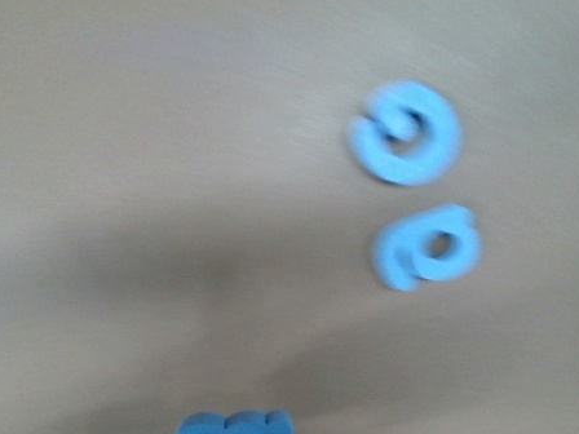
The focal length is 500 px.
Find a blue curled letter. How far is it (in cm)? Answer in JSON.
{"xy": [406, 110], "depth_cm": 16.1}
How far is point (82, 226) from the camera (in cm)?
17.7
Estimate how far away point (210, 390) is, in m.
0.19
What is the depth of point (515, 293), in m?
0.17
